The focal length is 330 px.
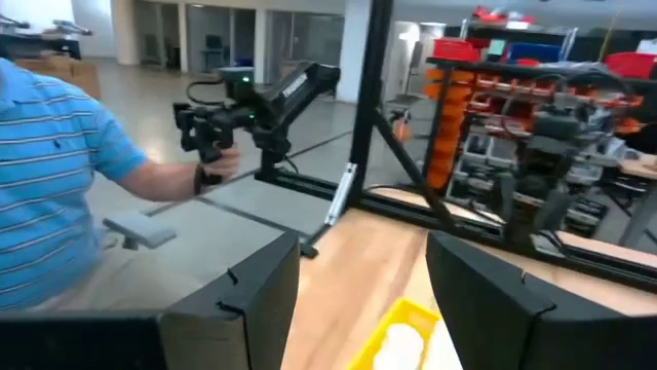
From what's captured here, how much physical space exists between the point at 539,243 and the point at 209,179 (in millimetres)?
709

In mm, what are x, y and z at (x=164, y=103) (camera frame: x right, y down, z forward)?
(-2530, -1270, 5070)

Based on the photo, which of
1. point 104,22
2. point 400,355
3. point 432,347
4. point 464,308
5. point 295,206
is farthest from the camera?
point 104,22

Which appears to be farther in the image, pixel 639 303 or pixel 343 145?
pixel 343 145

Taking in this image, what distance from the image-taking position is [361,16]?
202.98 inches

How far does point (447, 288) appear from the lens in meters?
0.090

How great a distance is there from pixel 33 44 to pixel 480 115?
6.115 m

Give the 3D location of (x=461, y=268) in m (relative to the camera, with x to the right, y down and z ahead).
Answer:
(0.032, 0.020, 0.082)

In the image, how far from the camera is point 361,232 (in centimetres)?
68.6

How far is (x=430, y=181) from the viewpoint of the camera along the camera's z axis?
276.7 centimetres

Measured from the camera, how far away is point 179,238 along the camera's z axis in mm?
2076

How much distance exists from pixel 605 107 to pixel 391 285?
1.943 m

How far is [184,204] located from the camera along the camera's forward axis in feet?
8.214

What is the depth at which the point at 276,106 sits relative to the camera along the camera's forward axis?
2.620 ft

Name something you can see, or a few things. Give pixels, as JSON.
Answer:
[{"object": "blue striped shirt", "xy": [51, 154]}]

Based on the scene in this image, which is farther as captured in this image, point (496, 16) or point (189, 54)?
point (189, 54)

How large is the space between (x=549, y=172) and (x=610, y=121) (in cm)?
180.5

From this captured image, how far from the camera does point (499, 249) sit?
2.222 feet
